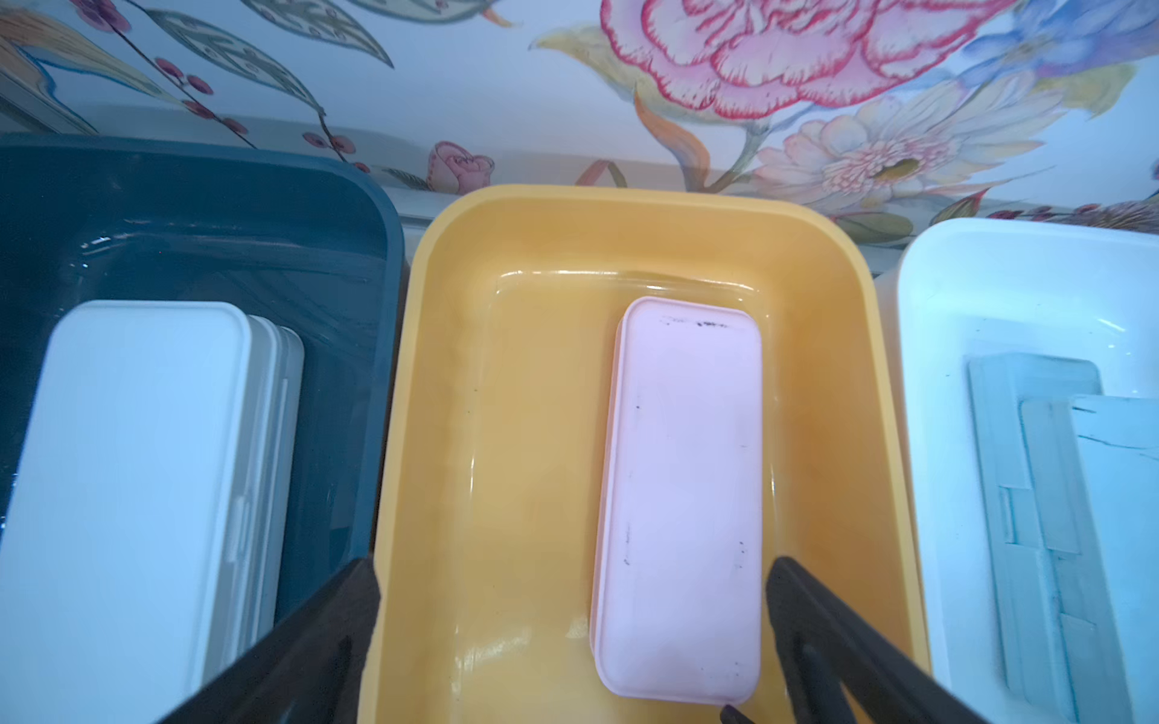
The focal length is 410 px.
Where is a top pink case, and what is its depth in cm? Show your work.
Location: (678, 541)
Opposite edges: (601, 496), (761, 505)
Size in pixels = sqrt((761 - 601)^2 + (505 - 496)^2) = 160 px
Real size: about 9.1 cm
Distance from the camera = focal length * real size / size in pixels = 410 * 9.1 / 160 = 23.3 cm
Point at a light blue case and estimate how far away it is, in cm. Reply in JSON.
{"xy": [1008, 378], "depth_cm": 26.2}
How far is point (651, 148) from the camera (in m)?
0.246
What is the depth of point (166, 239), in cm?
26.4
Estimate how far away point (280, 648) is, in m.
0.067
